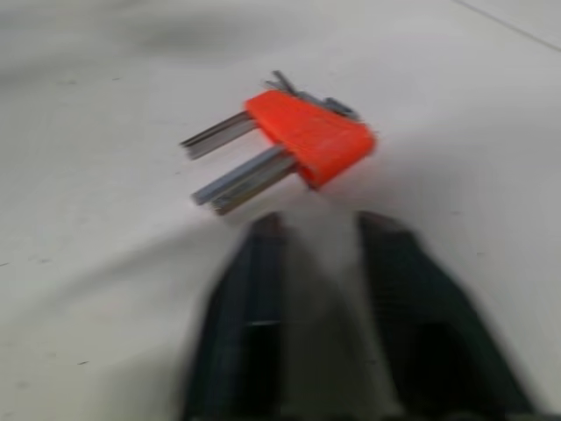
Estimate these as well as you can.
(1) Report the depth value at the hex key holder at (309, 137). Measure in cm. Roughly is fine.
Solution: 11
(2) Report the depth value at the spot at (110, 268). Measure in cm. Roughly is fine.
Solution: 10
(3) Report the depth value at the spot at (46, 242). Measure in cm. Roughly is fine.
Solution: 10
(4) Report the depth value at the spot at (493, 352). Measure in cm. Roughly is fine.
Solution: 6
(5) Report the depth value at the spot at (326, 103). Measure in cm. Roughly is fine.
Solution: 14
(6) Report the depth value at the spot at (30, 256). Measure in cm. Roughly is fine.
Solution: 10
